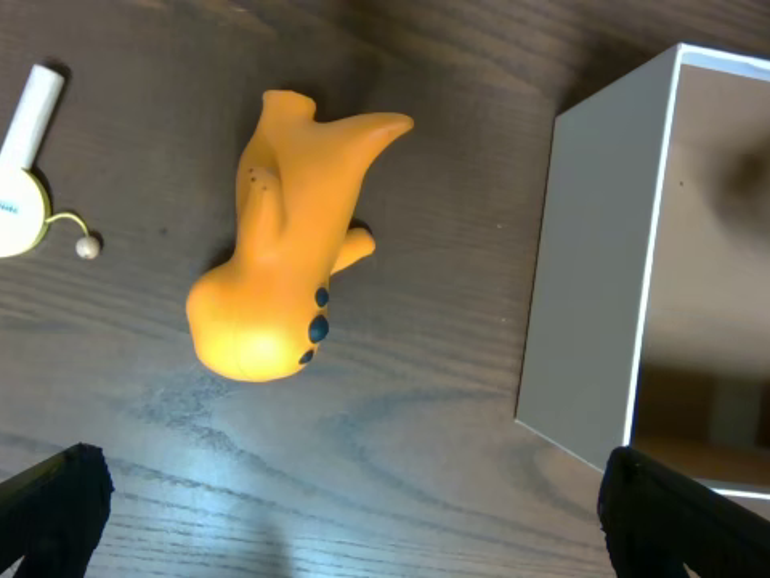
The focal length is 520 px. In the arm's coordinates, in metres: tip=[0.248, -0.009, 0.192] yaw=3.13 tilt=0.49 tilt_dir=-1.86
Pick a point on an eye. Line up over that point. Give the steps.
Eye: at (320, 323)
Going straight down, the gripper lands at: (299, 366)
Gap right in the picture ≈ 0.009 m
Gap up in the picture ≈ 0.020 m
Picture right, in the arm's axes = (cos(yaw), sin(yaw)) = (cos(3.13), sin(3.13)) = (-1.000, 0.012)
Picture up, in the arm's axes = (-sin(yaw), cos(yaw)) = (-0.012, -1.000)
Move = gap right × picture right + gap up × picture up = 0.009 × (-1.000, 0.012) + 0.020 × (-0.012, -1.000) = (-0.009, -0.020) m
Goal = tip + move = (0.248, -0.009) + (-0.009, -0.020) = (0.239, -0.029) m
Length of the move = √((-0.009)² + (-0.020)²) = 0.022 m
Lined up already (within 0.02 m)? 0.022 ≥ 0.02, so no
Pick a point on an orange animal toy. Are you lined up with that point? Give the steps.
Orange animal toy: at (259, 297)
Going straight down, the gripper lands at: (299, 366)
Gap right in the picture ≈ -0.019 m
Gap up in the picture ≈ 0.032 m
Picture right, in the arm's axes = (cos(yaw), sin(yaw)) = (cos(3.13), sin(3.13)) = (-1.000, 0.012)
Picture up, in the arm's axes = (-sin(yaw), cos(yaw)) = (-0.012, -1.000)
Move = gap right × picture right + gap up × picture up = -0.019 × (-1.000, 0.012) + 0.032 × (-0.012, -1.000) = (0.019, -0.032) m
Goal = tip + move = (0.248, -0.009) + (0.019, -0.032) = (0.267, -0.041) m
Length of the move = √(0.019² + (-0.032)²) = 0.037 m
Lined up (within 0.02 m)? 0.037 ≥ 0.02, so no
